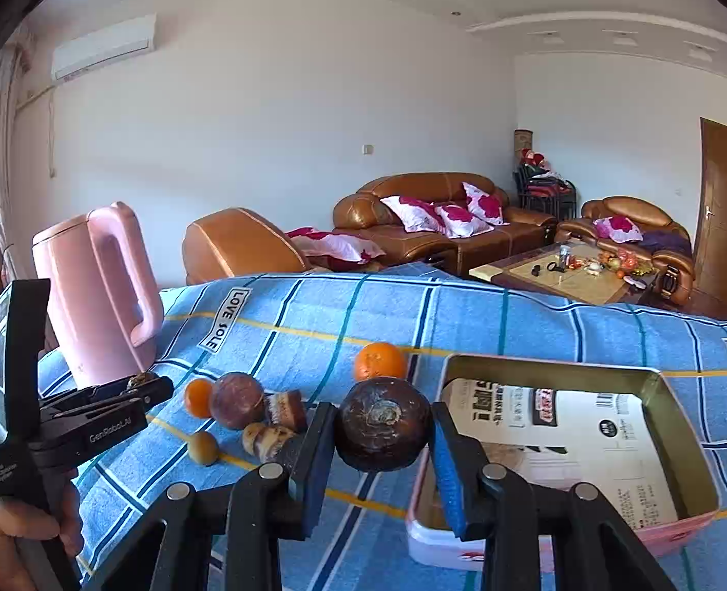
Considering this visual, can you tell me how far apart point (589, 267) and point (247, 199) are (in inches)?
90.05

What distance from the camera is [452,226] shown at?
7.625ft

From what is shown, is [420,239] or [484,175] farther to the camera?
[484,175]

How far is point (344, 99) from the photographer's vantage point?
2.31 meters

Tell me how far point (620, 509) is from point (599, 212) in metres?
3.82

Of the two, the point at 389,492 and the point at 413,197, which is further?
the point at 413,197

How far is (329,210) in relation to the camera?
2.56 m

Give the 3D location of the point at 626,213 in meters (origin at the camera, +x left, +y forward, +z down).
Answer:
(-2.849, 2.491, -1.010)

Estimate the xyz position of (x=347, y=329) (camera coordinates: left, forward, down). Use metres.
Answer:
(0.016, 0.323, 0.035)

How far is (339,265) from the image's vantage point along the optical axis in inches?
55.78

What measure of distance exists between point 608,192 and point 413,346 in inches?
163.97

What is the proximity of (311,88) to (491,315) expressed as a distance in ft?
8.42

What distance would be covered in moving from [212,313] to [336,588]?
13.62 inches

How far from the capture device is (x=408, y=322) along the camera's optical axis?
309 mm

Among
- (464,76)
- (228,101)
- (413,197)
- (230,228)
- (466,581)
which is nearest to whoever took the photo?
(466,581)

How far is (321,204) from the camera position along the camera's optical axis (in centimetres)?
250.0

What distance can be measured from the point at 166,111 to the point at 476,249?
2.45 metres

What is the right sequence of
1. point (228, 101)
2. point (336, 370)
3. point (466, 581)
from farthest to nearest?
point (228, 101), point (336, 370), point (466, 581)

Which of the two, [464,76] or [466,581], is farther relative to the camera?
[464,76]

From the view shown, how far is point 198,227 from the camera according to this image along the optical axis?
1.17 m

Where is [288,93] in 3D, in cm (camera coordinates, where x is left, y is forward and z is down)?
(59.6, 204.3, -159.0)

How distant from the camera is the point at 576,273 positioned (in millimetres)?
1374

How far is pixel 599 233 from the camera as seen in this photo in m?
2.47
